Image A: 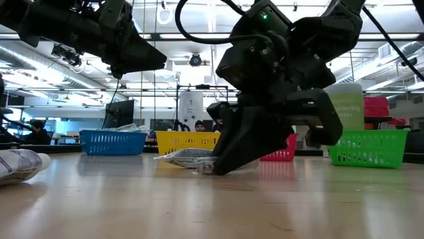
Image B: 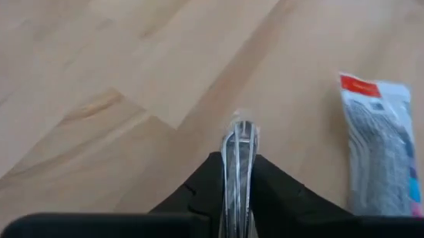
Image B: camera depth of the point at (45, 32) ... 13 centimeters.
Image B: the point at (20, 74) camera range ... 12 centimeters.
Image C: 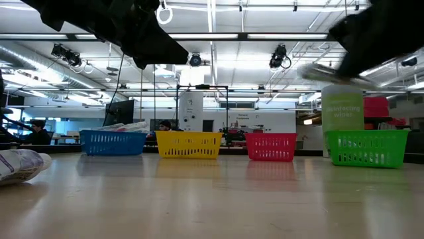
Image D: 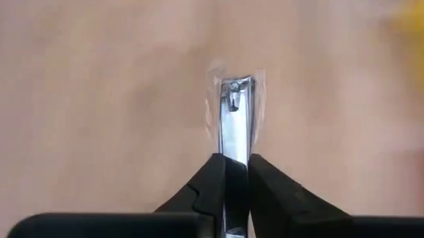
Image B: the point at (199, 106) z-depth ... 12 centimeters.
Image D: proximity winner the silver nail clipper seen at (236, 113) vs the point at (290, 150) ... The silver nail clipper seen at (236, 113).
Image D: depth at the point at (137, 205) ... 18 centimeters.
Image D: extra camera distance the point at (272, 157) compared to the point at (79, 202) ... 4 centimeters.
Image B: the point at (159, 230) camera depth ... 3 centimeters.
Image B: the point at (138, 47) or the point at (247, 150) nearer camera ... The point at (247, 150).
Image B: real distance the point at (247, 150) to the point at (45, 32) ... 12 centimeters.
